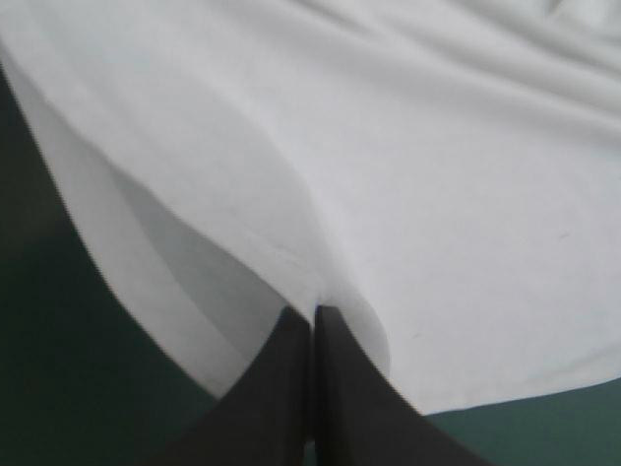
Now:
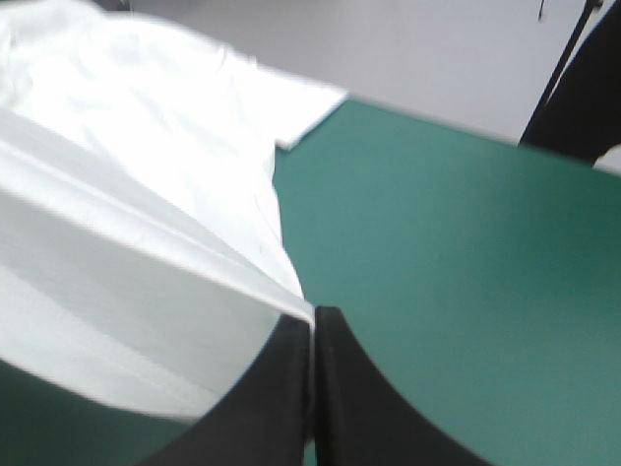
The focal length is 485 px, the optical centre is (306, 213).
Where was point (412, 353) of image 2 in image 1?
out of view
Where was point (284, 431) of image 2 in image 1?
on the gripper
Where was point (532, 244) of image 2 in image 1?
out of view
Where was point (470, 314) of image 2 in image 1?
out of view
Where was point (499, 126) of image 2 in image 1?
out of view
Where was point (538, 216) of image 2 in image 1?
out of view
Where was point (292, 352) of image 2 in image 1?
on the gripper
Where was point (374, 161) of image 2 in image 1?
out of view
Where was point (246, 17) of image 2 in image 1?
out of view
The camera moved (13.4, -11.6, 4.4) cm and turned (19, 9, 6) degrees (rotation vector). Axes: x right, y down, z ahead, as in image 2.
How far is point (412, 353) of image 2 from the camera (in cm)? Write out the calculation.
Same point in image 1: out of view, so can't triangulate
Estimated depth ≈ 32.6 cm
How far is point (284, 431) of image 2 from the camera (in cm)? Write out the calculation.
Same point in image 1: it moves with the camera, so can't triangulate
Estimated depth ≈ 6.9 cm
